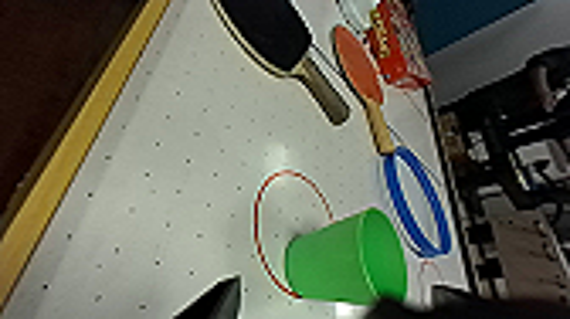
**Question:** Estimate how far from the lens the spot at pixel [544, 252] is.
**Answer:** About 1.760 metres from the camera.

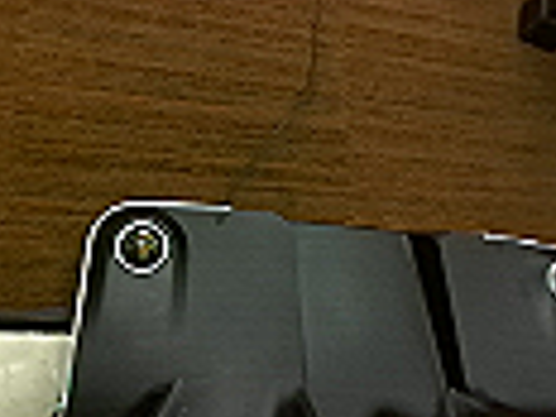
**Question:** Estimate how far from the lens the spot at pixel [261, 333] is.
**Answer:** About 0.445 metres from the camera.

